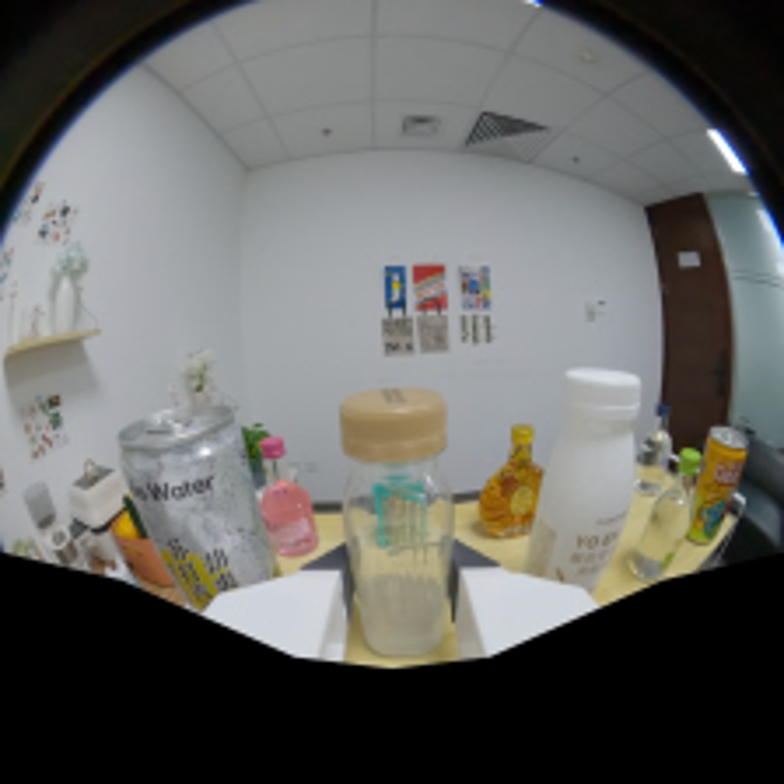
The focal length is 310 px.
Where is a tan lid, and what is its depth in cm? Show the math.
Location: (379, 425)
Endpoints: (341, 425), (446, 425)
Span in the image = 446 - 341 = 105 px
Physical span ~ 3.0 cm
Depth = focal length * physical span / span in the image = 310 * 3.0 / 105 = 8.9 cm
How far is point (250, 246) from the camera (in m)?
1.72
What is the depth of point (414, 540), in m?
0.09
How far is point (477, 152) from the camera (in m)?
1.62
